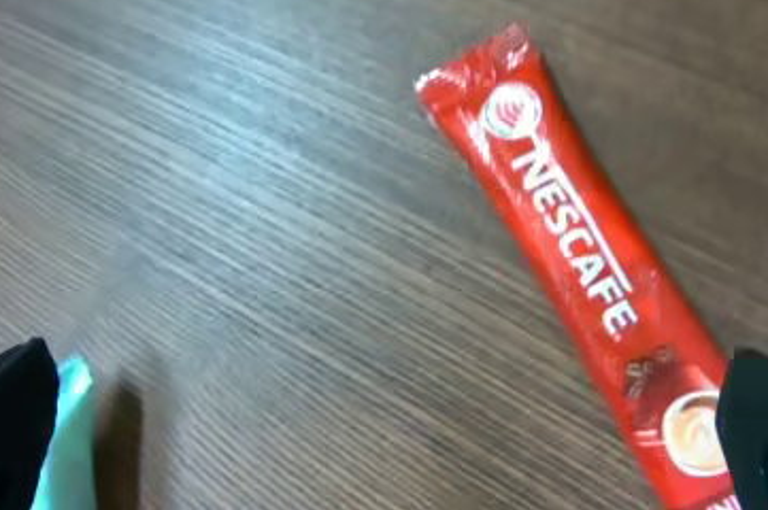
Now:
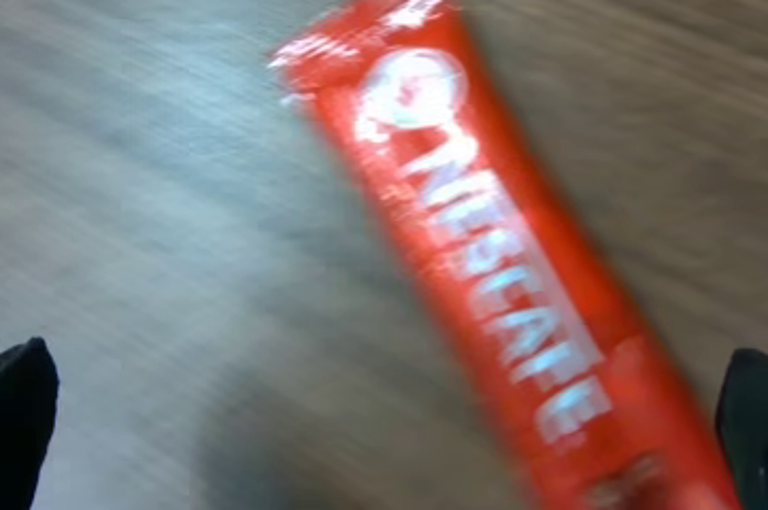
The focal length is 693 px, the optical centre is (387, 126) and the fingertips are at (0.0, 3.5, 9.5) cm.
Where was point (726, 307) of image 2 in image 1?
[718, 259]
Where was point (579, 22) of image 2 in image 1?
[624, 67]
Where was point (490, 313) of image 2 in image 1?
[562, 258]
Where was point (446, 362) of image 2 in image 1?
[531, 293]
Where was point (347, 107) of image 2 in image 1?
[466, 123]
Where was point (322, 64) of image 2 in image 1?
[448, 94]
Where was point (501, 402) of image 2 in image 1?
[568, 316]
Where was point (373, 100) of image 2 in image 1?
[483, 119]
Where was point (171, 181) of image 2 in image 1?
[333, 171]
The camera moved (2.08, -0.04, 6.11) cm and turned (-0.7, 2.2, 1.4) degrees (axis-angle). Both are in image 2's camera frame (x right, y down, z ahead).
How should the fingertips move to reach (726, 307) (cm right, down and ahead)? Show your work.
Same point in image 1: (718, 259)
Lens distortion: small
Corrected for the turn = (718, 259) rotated by (0.7, -2.2, -1.4) degrees = (688, 240)
Parallax in y = 240 − 307 = -67 px
Pixels from centre = 240 − 126 = 114 px
Depth = (focal length × move down − pixels from centre × move ahead) ÷ parallax = (693 × (-0.04) − 114 × 6.11) ÷ (-67) = (-27.72 − 696.54) ÷ (-67) = -724.26 ÷ (-67) = 10.8 cm
Right of the camera = (x − centre x) × depth ÷ focal length = (726 − 387) × 10.8 ÷ 693 = 5.3 cm
Down from the camera = (y − centre y) × depth ÷ focal length = (307 − 126) × 10.8 ÷ 693 = 2.8 cm
Offset = (right, down, depth) − fingertips = (5.3, 2.8, 10.8) − (0.0, 3.5, 9.5) = (5.3, -0.7, 1.3) cm
Would closing now pinch that exact spot? no
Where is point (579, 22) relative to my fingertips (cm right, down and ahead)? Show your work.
Same point in image 1: (624, 67)
Lens distortion: small
Corrected for the turn = (624, 67) rotated by (0.7, -2.2, -1.4) degrees = (593, 54)
Parallax in y = 54 − 22 = 32 px
Pixels from centre = 54 − 126 = -72 px
Depth = (focal length × move down − pixels from centre × move ahead) ÷ parallax = (693 × (-0.04) − (-72) × 6.11) ÷ 32 = (-27.72 − (-439.92)) ÷ 32 = 412.2 ÷ 32 = 12.9 cm
Right of the camera = (x − centre x) × depth ÷ focal length = (579 − 387) × 12.9 ÷ 693 = 3.6 cm
Down from the camera = (y − centre y) × depth ÷ focal length = (22 − 126) × 12.9 ÷ 693 = -1.9 cm
Offset = (right, down, depth) − fingertips = (3.6, -1.9, 12.9) − (0.0, 3.5, 9.5) = (3.6, -5.4, 3.4) cm
Would closing now pinch that exact spot? no
